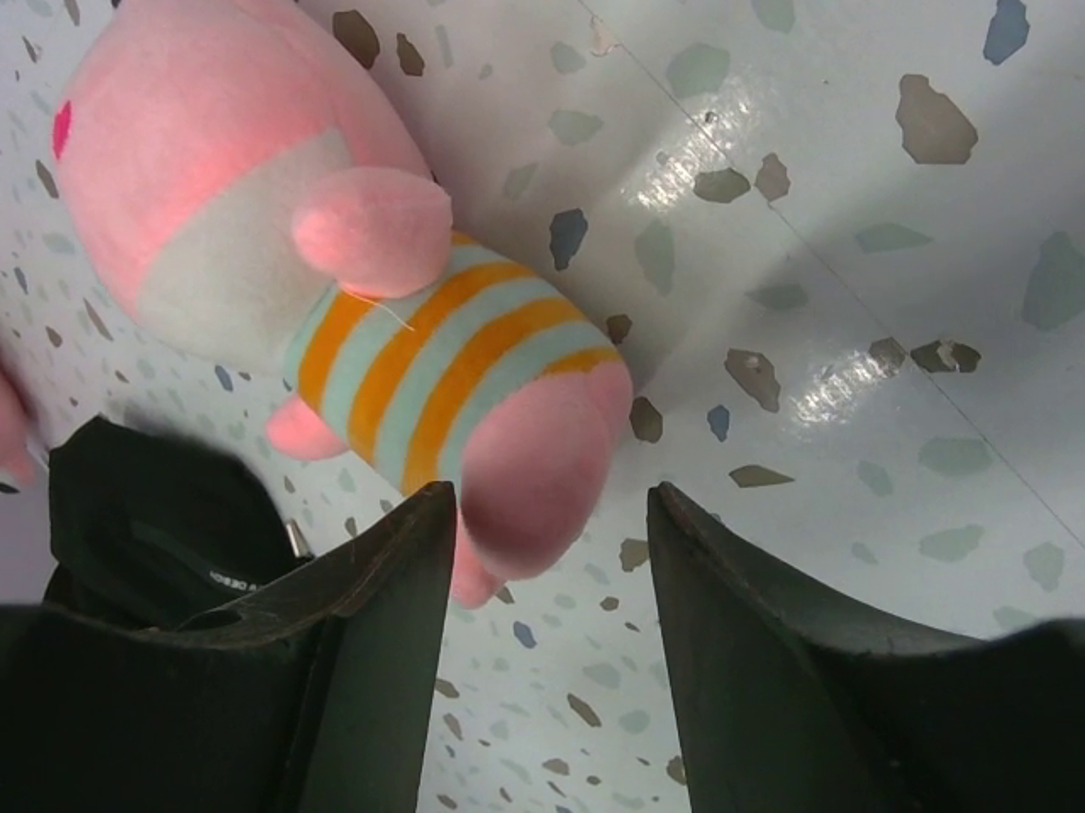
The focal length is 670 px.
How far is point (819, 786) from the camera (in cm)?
6.0
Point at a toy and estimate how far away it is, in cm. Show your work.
Position in the image: (339, 282)
Opposite edges: (96, 42), (582, 527)
Size in pixels = sqrt((582 - 96)^2 + (527 - 42)^2) = 687 px
Actual size: about 15.5 cm
Depth = focal length * actual size / size in pixels = 670 * 15.5 / 687 = 15.1 cm
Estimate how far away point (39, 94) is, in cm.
30.0
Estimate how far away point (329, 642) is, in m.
0.069
